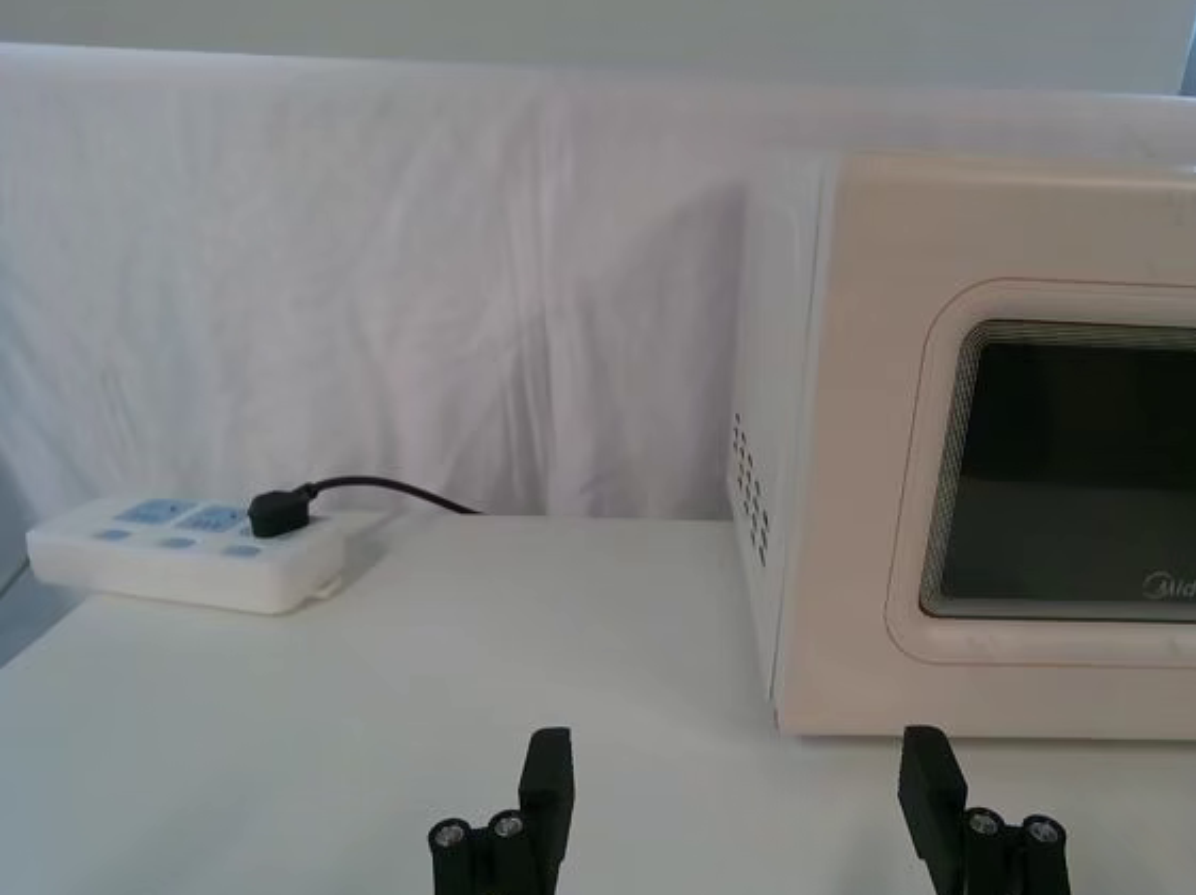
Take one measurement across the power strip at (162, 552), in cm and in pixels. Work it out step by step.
Physical size ≈ 17.9 cm
Endpoints: (26, 543), (347, 565)
Apparent size = √((347 - 26)² + (565 - 543)²) = 322 px
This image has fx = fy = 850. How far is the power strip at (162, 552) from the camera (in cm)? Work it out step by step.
Distance = focal length · physical size / apparent size = 850 · 17.9 / 322 = 47.3 cm
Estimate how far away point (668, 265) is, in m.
0.618
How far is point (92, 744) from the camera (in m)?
0.361
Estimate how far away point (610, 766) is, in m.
0.367
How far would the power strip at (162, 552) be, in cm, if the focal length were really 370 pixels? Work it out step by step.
Distance = focal length · physical size / apparent size = 370 · 17.9 / 322 = 20.6 cm
